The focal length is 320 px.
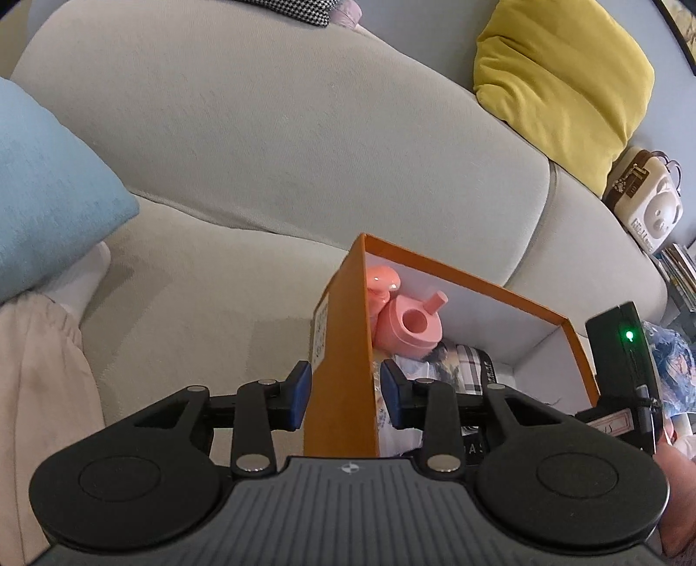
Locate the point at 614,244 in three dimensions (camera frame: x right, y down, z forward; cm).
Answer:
(60.0, -11.2, 52.9)

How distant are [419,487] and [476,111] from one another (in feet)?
1.590

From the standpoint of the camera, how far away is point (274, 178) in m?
0.379

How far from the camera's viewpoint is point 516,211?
0.451m

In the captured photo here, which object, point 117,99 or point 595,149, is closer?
point 117,99

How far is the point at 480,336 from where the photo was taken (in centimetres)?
33.7

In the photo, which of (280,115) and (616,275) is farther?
(616,275)

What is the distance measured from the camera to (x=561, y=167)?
0.459 m

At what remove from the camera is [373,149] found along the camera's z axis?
0.380 m

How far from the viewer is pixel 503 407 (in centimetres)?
8.1

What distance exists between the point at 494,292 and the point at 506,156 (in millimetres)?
260

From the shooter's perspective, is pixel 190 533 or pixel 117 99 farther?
pixel 117 99

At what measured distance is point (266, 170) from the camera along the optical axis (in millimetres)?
371

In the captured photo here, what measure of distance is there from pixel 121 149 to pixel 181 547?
0.445m

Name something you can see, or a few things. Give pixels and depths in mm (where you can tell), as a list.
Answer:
- beige sofa (260, 152): 359 mm
- orange box (343, 348)
- yellow cushion (561, 83): 363 mm
- blue cushion (48, 186)

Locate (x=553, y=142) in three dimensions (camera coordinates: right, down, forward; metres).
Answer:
(0.355, -0.260, 0.422)

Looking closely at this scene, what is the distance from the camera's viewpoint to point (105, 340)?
0.217 meters

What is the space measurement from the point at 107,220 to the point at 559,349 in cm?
47.8
